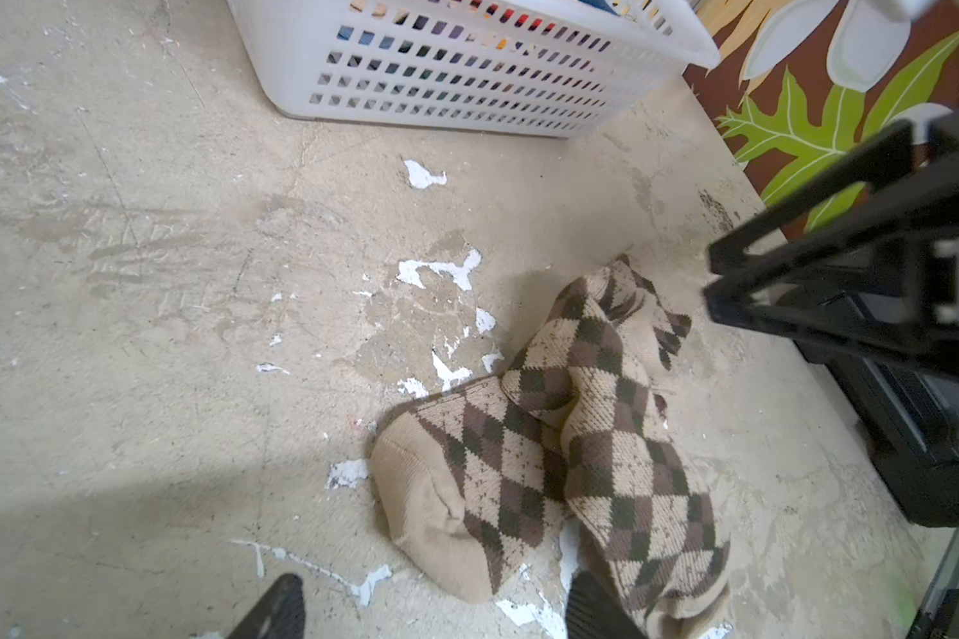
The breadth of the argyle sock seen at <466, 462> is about 3.1 in.
